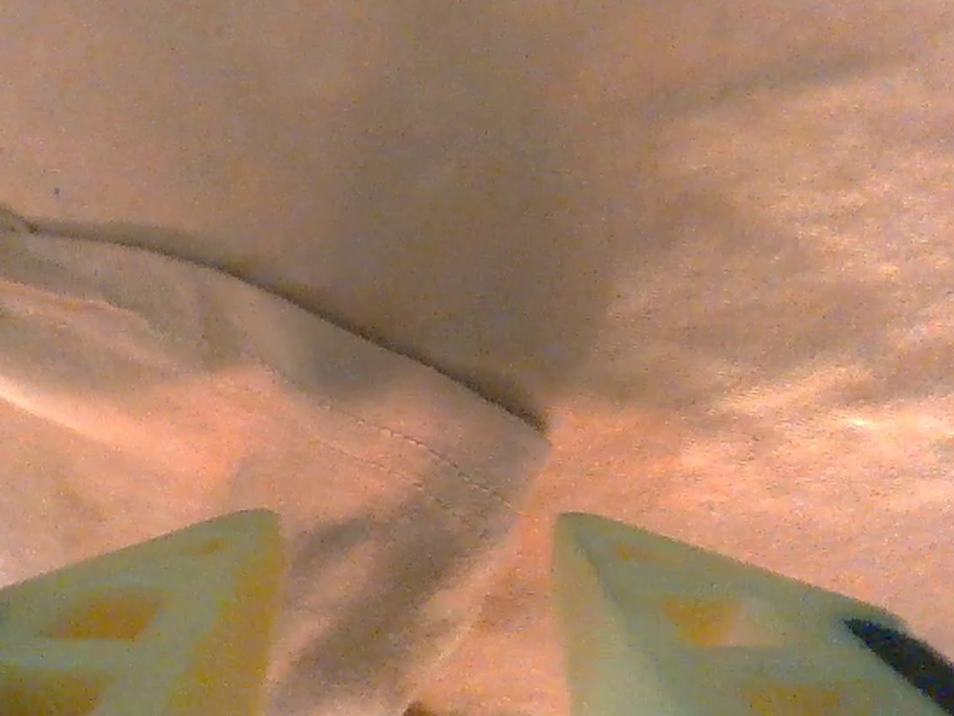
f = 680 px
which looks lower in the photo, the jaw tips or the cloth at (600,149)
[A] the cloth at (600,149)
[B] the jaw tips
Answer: [B]
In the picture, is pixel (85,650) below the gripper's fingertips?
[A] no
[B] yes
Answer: [B]
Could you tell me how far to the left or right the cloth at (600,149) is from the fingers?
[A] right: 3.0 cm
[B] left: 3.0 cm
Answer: [A]
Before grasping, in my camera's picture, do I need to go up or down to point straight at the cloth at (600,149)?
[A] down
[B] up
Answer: [B]
